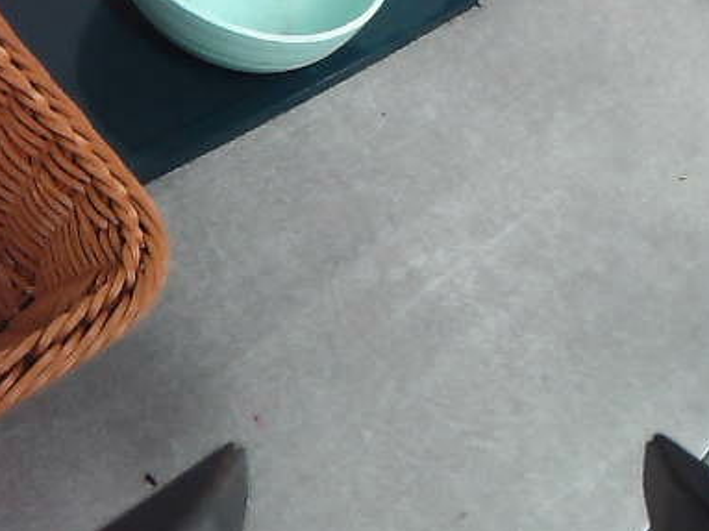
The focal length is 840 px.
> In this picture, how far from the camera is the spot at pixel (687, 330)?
41.8 cm
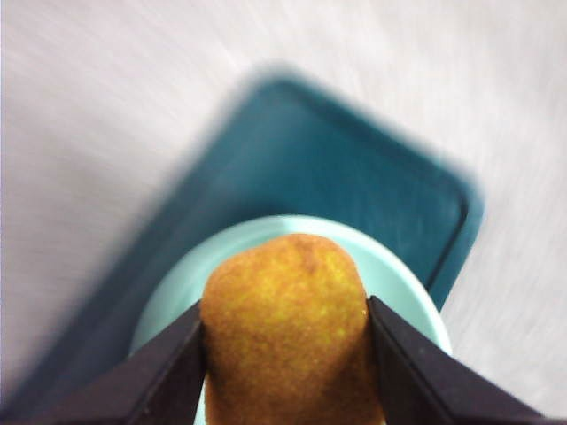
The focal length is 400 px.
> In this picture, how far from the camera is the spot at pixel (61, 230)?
21.9 cm
